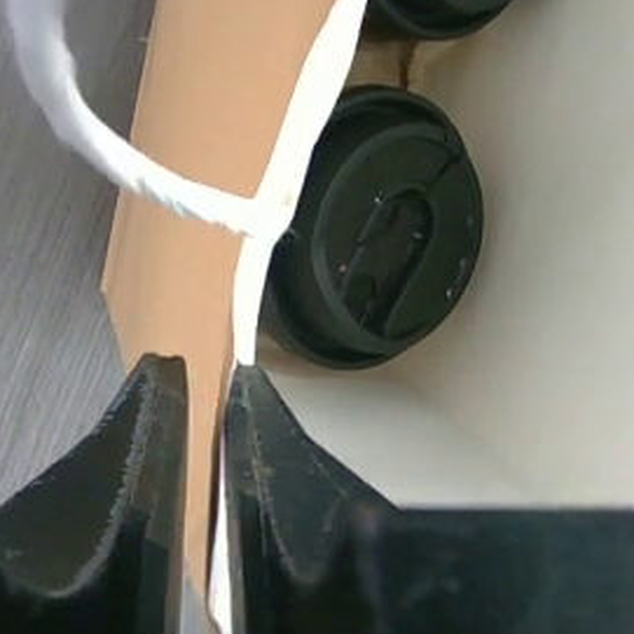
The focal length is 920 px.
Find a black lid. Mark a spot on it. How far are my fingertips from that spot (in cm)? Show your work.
Where the fingertips would meet: at (201, 375), depth ≈ 14.9 cm
Black lid: at (373, 263), depth ≈ 27.5 cm
Ahead = object depth - fingertip depth = 27.5 - 14.9 = 12.6 cm
Right of the fingertips ≈ 4.8 cm
Down from the fingertips ≈ -1.8 cm
Total distance = √(ahead² + right² + down²) = √(12.6² + 4.8² + (-1.8)²) = 13.6 cm
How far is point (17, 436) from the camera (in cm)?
38.8
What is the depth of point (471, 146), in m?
0.313
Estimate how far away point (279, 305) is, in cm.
26.9
